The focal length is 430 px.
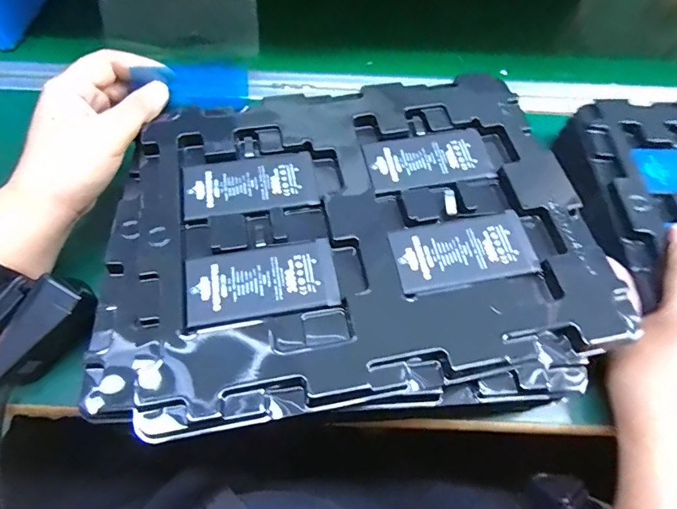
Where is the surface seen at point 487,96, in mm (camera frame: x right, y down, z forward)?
(111, -118, 319)

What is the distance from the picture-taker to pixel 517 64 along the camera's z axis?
1.555 ft

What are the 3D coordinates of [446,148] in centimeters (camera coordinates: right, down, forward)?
(7.7, -7.5, 30.3)

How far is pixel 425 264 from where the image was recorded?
0.258 meters

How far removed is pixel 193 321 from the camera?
235mm

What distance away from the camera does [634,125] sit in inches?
13.94

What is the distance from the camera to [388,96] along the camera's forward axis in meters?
0.324

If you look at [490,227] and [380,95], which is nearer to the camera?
[490,227]

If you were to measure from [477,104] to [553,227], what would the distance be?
0.362ft

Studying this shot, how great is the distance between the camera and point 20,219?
268 millimetres

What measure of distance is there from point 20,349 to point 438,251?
264 millimetres

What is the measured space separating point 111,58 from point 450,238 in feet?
0.842

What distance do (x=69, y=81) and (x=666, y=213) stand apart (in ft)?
1.388

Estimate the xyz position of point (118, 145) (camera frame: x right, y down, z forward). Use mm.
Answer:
(-146, -72, 282)

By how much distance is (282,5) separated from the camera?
0.603 metres

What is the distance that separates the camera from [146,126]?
300 mm

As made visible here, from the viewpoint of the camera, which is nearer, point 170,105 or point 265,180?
point 265,180

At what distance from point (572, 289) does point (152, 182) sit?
10.58 inches

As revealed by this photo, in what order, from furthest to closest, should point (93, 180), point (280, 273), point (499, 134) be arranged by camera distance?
1. point (499, 134)
2. point (93, 180)
3. point (280, 273)

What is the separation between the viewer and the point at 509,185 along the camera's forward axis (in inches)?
11.32

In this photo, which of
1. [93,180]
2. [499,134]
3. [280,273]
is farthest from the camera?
[499,134]

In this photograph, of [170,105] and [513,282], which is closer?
[513,282]
